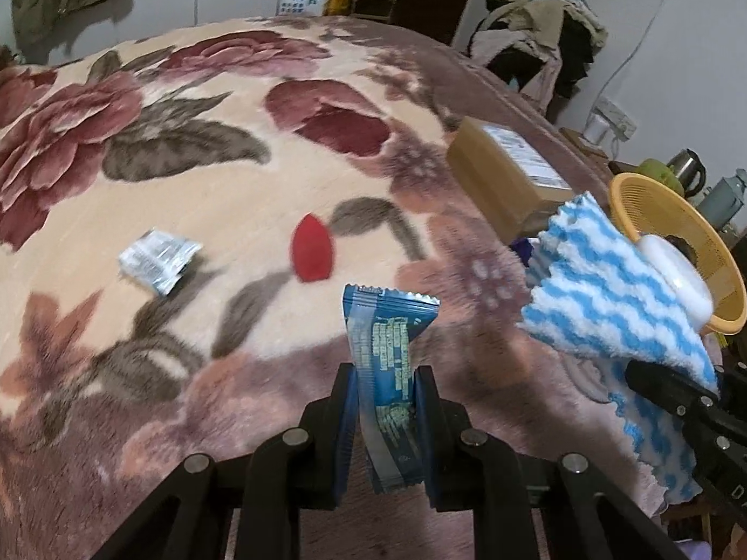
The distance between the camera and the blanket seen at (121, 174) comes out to 32 centimetres.
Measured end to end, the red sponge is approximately 6 centimetres.
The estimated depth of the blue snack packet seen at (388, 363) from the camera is 11 centimetres.
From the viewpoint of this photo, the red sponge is 27 centimetres away.
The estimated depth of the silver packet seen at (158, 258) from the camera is 22 centimetres.
